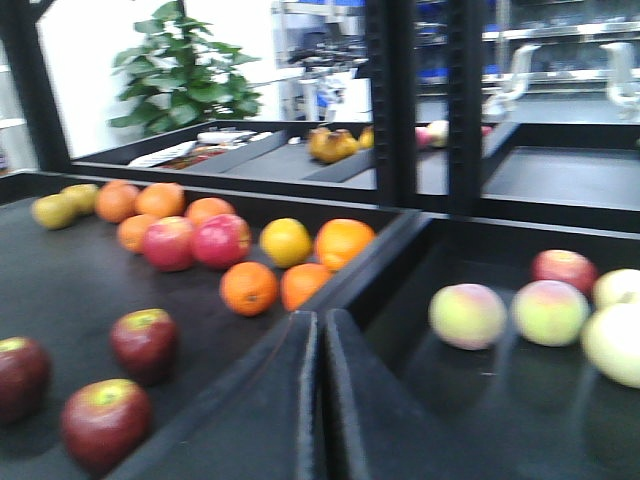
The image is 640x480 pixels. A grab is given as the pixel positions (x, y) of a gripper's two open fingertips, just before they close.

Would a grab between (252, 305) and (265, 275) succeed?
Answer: Yes

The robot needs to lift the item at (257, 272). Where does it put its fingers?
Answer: [[220, 300], [277, 279]]

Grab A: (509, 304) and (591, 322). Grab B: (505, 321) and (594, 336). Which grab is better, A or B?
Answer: A

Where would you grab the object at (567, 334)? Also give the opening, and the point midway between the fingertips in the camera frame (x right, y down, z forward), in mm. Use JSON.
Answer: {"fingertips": [[510, 304], [590, 323]], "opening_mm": 87, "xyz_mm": [272, 104, 583]}

